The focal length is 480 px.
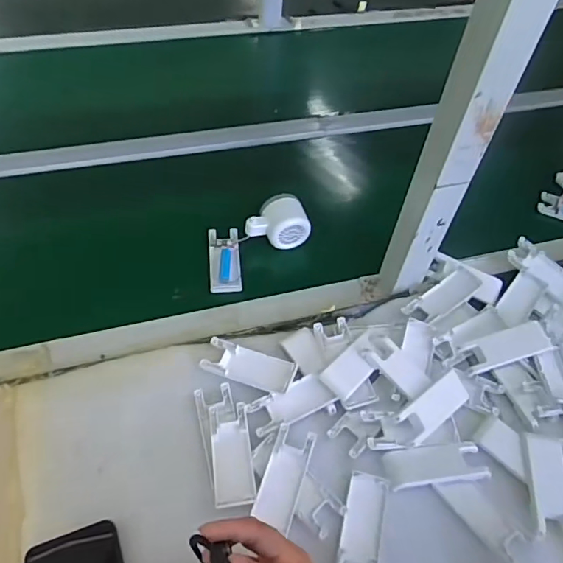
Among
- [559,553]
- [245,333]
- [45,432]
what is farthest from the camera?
[245,333]

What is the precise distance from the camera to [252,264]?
2.233ft

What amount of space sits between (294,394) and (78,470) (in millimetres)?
228

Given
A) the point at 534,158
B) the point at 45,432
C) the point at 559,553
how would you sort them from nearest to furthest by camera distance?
the point at 559,553 < the point at 45,432 < the point at 534,158

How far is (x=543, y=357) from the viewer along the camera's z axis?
54.1 cm

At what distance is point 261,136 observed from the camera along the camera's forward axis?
0.85 metres

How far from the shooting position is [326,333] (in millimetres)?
566

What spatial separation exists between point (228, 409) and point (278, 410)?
0.171ft

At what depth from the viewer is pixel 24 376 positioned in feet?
1.72

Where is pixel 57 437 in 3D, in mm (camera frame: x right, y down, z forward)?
(-230, 160, 488)

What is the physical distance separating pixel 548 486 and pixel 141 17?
132.1cm

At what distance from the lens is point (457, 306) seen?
58.6 cm

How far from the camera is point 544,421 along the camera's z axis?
516mm

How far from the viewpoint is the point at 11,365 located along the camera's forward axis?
0.53m

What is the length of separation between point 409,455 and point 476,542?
0.10m

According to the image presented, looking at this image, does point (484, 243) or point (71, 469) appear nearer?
point (71, 469)

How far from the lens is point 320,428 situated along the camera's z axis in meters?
0.50

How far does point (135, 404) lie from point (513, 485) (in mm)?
394

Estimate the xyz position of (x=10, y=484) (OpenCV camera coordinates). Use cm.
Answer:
(-26.4, 19.9, 46.3)

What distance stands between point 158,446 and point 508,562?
34.6 cm

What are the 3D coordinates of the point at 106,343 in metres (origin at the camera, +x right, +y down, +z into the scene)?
(-0.208, 0.074, 0.572)

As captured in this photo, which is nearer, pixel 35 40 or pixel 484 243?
pixel 484 243
